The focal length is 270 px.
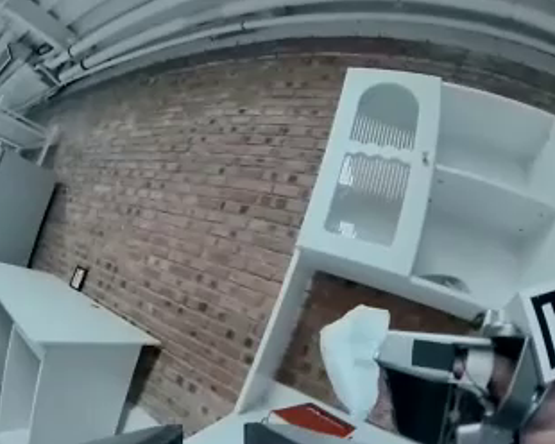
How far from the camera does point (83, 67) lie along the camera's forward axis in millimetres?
1847

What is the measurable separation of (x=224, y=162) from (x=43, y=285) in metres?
1.211

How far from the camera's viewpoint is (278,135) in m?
1.286

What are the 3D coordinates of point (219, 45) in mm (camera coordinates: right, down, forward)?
(-317, -1170, 1679)

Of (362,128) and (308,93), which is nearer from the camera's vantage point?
(362,128)

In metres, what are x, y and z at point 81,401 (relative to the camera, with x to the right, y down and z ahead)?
(-0.703, 0.652, 0.675)

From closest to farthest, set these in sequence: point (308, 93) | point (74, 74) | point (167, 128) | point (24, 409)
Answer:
point (24, 409)
point (308, 93)
point (167, 128)
point (74, 74)

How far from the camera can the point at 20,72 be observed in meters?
2.020

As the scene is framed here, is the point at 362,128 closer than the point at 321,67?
Yes

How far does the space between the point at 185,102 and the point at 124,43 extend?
2.556 feet

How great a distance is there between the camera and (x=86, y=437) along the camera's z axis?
0.688m

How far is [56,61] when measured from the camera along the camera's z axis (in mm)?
1818

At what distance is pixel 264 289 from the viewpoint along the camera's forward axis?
1.050 m

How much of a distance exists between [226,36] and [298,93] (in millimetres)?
811

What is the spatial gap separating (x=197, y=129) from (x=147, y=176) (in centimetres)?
38.5

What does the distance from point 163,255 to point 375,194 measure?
3.159 feet

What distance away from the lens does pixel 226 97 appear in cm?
147.4

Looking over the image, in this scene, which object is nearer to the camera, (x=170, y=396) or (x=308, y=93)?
(x=170, y=396)

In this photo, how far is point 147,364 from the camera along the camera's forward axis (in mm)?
1044

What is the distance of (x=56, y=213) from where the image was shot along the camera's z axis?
5.425 feet

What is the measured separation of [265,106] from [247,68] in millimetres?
340

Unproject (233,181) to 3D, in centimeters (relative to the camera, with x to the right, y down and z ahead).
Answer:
(-19.6, -18.9, 126.2)

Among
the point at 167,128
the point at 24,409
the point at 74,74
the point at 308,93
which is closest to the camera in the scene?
the point at 24,409
